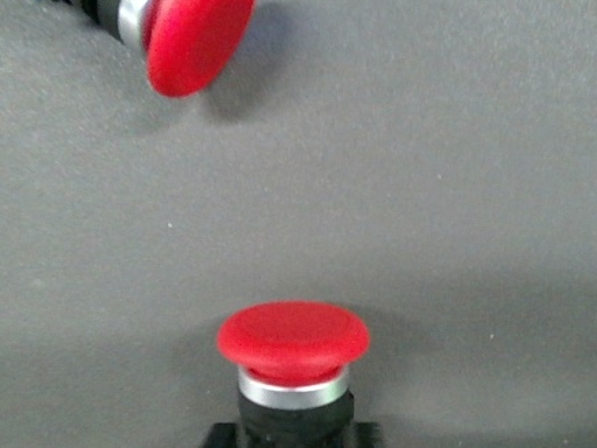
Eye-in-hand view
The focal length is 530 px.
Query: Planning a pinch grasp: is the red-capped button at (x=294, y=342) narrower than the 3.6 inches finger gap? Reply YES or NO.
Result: YES
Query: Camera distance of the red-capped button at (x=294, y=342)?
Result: 5.1 inches
